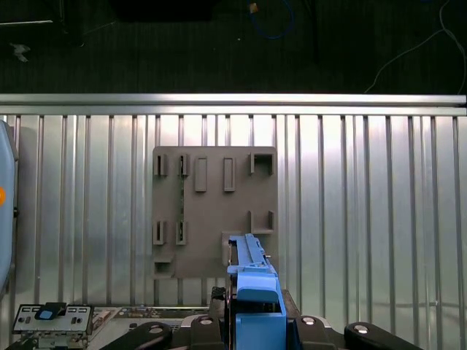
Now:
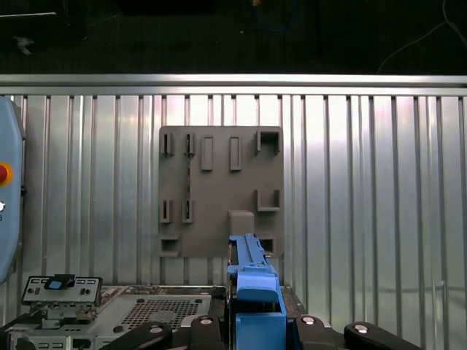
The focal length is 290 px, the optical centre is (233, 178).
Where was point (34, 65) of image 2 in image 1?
[31, 73]
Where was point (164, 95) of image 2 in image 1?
[158, 114]
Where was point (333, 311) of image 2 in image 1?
hidden
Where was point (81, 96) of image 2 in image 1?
[74, 116]
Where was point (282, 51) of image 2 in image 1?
[279, 58]
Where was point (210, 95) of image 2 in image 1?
[204, 115]
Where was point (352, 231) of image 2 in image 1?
[346, 251]
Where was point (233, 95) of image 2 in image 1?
[227, 115]
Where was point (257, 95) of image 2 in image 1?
[251, 115]
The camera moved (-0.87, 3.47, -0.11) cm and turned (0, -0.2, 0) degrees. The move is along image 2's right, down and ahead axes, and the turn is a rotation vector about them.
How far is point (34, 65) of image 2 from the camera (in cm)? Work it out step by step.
In image 1: (31, 73)
Lens distortion: small
Corrected for the turn = (31, 73) rotated by (0, 0.2, 0) degrees = (32, 73)
Disparity in y = 73 - 65 = 8 px, too small to triangulate
Estimated depth ≈ 129.1 cm
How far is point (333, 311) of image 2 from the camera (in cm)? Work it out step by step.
In image 1: hidden, so can't triangulate
Estimated depth ≈ 48.5 cm
